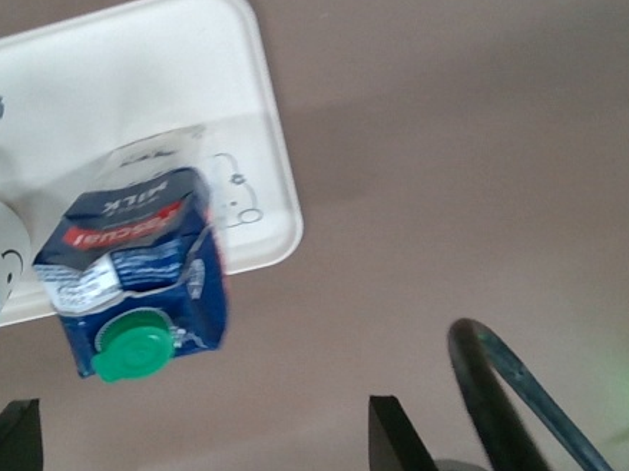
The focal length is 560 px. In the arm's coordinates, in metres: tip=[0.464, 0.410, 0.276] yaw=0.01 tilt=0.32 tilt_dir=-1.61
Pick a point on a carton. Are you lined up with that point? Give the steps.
Carton: at (138, 281)
Going straight down, the gripper lands at: (228, 129)
Offset right in the image ≈ -0.039 m
Offset up in the image ≈ -0.022 m
Image right, in the arm's axes = (cos(yaw), sin(yaw)) = (cos(0.01), sin(0.01)) = (1.000, 0.010)
Image up, in the arm's axes = (-sin(yaw), cos(yaw)) = (-0.010, 1.000)
Move = offset right × image right + offset up × image up = -0.039 × (1.000, 0.010) + (-0.022) × (-0.010, 1.000) = (-0.039, -0.022) m
New position = tip + move = (0.464, 0.410) + (-0.039, -0.022) = (0.425, 0.388) m
Distance to move = √((-0.039)² + (-0.022)²) = 0.045 m
Lined up (within 0.02 m)? 0.045 ≥ 0.02, so no
